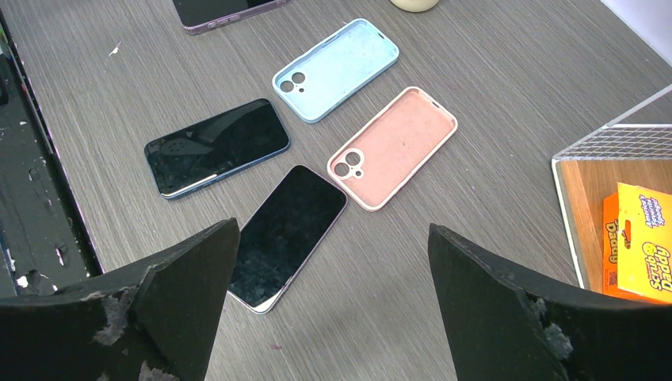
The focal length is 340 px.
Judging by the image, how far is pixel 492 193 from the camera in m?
0.374

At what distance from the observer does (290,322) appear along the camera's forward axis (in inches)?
12.73

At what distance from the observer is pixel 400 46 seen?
43.2cm

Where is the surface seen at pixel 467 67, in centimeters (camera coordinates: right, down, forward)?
(16.2, -15.5, 42.6)

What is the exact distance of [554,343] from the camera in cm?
6.4

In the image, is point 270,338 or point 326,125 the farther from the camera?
point 326,125

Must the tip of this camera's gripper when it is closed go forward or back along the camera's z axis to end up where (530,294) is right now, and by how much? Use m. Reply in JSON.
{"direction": "back", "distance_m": 0.076}

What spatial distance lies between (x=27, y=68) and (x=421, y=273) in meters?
0.507

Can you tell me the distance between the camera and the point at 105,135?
37.8 cm

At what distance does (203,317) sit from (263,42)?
0.389 metres

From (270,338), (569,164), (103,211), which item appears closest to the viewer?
(270,338)

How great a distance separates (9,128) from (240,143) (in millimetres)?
256

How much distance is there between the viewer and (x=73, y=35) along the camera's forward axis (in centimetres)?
41.9

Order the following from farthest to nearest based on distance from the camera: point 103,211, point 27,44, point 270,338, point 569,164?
1. point 27,44
2. point 569,164
3. point 103,211
4. point 270,338

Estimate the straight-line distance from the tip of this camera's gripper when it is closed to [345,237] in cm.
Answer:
20.4

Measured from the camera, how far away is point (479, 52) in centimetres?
43.4

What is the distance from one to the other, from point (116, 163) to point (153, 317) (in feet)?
1.147

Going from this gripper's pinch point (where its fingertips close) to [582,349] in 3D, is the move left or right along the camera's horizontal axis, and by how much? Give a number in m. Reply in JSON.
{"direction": "right", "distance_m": 0.045}

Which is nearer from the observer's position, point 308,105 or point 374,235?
point 374,235

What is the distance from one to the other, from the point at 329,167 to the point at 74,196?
268 mm

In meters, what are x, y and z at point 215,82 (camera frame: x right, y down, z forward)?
(-0.145, -0.129, 0.404)

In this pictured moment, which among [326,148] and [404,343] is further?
[326,148]

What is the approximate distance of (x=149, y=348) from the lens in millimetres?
82

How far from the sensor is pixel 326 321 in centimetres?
32.5

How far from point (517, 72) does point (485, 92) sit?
5.5 cm

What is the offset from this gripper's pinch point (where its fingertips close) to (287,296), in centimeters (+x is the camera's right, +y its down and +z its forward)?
(-4.6, 8.4, 18.1)

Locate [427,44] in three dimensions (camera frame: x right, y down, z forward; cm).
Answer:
(11.4, -18.7, 43.5)
